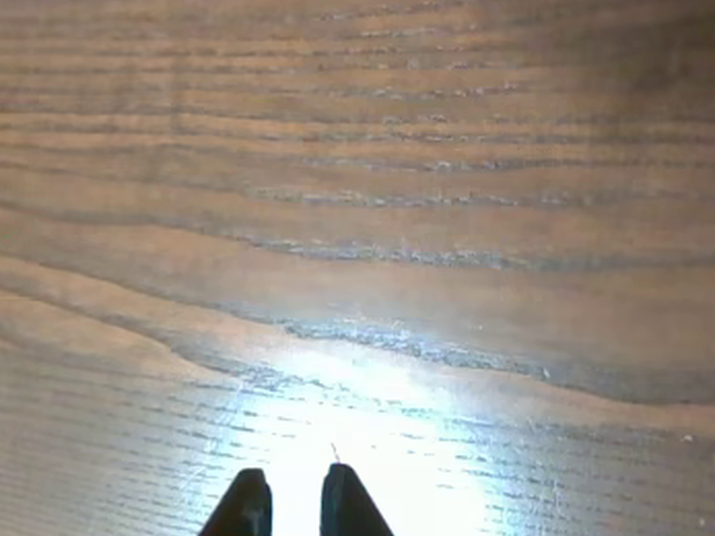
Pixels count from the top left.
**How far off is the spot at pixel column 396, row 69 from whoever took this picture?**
7.8 inches

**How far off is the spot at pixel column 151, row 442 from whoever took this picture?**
9.3 inches

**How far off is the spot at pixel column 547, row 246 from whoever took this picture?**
7.6 inches

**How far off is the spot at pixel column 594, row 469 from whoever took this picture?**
7.7 inches

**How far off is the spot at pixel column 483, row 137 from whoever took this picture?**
7.6 inches

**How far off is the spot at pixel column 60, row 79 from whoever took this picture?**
9.0 inches

